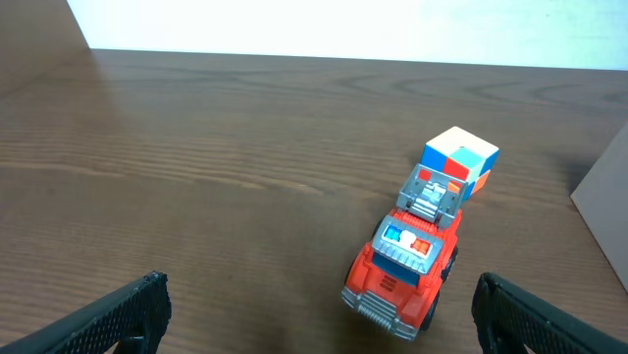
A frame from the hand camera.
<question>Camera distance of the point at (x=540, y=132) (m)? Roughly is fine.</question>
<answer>0.40 metres.</answer>
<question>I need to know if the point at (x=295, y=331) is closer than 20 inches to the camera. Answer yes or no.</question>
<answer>Yes.</answer>
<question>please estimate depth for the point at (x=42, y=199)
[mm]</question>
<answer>328 millimetres.</answer>
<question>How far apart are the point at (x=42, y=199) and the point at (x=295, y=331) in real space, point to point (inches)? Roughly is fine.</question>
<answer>12 inches.</answer>
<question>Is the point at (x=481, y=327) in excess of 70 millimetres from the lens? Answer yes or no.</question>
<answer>Yes.</answer>
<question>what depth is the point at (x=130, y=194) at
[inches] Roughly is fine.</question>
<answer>13 inches.</answer>
